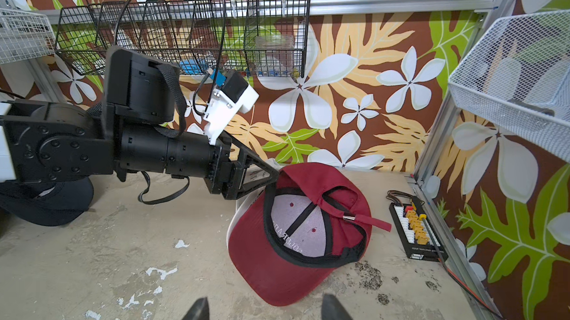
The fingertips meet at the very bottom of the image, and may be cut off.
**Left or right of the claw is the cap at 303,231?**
Right

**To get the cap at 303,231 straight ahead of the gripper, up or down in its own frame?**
Down

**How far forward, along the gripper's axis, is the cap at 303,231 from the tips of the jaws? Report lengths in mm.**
311 mm

